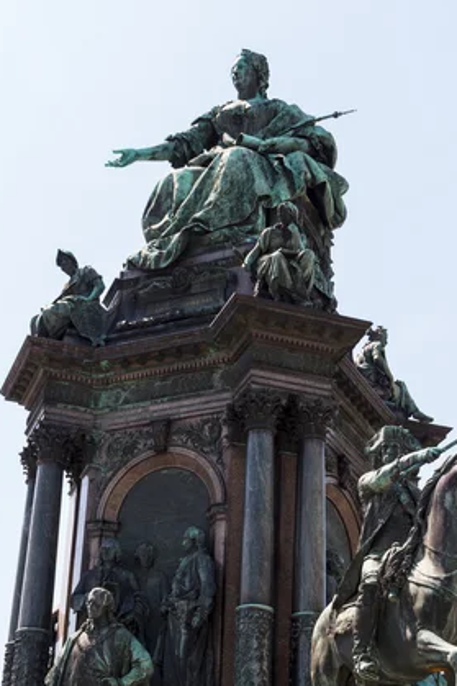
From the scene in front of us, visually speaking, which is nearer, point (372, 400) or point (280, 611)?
point (280, 611)

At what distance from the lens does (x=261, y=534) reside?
15.3m

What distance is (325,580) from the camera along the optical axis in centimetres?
1546

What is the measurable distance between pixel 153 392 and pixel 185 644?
364 cm

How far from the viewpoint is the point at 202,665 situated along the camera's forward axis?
15.1 m

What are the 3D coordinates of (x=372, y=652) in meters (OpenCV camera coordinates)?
(1.35, 2.90, 12.18)

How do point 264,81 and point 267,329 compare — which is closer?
point 267,329

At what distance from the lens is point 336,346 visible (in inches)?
649

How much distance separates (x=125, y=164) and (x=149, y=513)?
6511mm

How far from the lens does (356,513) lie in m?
17.9

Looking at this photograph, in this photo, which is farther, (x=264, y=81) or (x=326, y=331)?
(x=264, y=81)

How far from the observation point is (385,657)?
1214 centimetres

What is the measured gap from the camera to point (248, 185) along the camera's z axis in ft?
61.6

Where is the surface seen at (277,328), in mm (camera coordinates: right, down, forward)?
(608, -182, 16235)

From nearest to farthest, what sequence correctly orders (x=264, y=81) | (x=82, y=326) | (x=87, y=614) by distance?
(x=87, y=614)
(x=82, y=326)
(x=264, y=81)

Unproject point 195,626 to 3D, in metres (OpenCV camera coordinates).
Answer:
(-0.38, 3.29, 15.13)

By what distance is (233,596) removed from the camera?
50.4ft

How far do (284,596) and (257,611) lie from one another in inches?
21.6

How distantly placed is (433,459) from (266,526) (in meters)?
3.20

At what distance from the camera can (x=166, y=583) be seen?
16.0m

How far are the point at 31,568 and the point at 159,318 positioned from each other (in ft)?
12.5

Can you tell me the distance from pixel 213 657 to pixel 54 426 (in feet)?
12.8

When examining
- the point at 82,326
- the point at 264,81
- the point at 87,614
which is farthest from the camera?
the point at 264,81
